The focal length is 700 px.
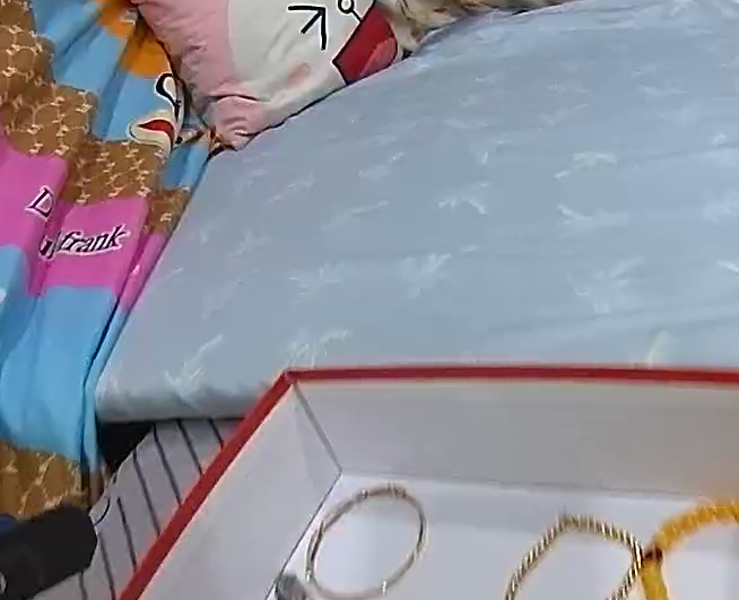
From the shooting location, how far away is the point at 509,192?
46.3 cm

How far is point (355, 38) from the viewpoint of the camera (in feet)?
3.143

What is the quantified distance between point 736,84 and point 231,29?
0.594 m

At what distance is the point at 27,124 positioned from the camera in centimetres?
66.4

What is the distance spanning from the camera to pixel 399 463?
0.315 m

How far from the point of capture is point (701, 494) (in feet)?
0.784

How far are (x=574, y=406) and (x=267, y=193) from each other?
0.456 m

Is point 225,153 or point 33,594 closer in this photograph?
point 33,594

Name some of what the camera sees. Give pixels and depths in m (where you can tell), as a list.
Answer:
- red-rimmed white box [561, 379]: 0.247 m
- thin gold bangle [370, 544]
- gold bead chain [566, 581]

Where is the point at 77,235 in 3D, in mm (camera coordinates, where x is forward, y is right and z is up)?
(607, -271, 70)

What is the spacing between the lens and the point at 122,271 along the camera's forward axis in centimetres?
54.8

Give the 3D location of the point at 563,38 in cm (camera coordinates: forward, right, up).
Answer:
(83.0, 22.2, 34.1)

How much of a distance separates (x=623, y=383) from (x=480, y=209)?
0.238 m

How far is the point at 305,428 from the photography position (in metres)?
0.324

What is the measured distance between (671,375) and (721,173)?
0.785 feet

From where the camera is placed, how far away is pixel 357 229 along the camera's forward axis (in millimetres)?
490

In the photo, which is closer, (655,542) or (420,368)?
(655,542)
